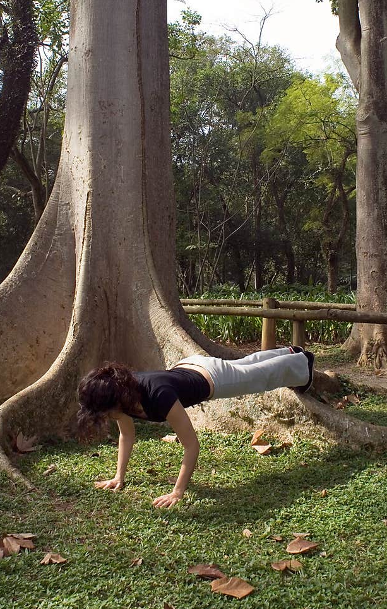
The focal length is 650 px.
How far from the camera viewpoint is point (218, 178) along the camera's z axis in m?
25.1

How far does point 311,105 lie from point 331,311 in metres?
15.6

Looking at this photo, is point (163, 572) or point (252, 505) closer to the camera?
point (163, 572)

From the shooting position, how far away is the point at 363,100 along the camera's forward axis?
891cm

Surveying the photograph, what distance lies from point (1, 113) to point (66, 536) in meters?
10.8

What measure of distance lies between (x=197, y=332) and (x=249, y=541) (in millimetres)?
2765

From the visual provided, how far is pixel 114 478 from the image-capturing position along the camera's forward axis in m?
3.79

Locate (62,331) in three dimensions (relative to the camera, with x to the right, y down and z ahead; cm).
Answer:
(-113, 23, 570)

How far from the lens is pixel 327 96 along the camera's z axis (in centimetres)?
2096

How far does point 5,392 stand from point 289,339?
25.9 ft

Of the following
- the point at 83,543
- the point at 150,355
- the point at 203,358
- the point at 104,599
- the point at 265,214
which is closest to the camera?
the point at 104,599

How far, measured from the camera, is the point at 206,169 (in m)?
24.6

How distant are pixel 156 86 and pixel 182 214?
61.2 feet

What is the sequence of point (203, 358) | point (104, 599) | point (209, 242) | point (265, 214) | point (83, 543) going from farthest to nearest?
point (265, 214)
point (209, 242)
point (203, 358)
point (83, 543)
point (104, 599)

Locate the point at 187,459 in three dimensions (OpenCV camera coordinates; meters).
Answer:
(-0.03, 0.81, 3.44)

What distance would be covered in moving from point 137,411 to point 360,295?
622 cm

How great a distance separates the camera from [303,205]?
26.7 meters

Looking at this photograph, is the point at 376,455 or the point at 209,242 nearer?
the point at 376,455

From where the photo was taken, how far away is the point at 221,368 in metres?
3.74

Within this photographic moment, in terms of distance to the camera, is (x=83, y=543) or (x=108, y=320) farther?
(x=108, y=320)

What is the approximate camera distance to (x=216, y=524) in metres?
3.27

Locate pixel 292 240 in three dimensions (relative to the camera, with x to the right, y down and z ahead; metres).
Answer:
(4.28, -2.78, 27.87)

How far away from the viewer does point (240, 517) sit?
11.0 feet
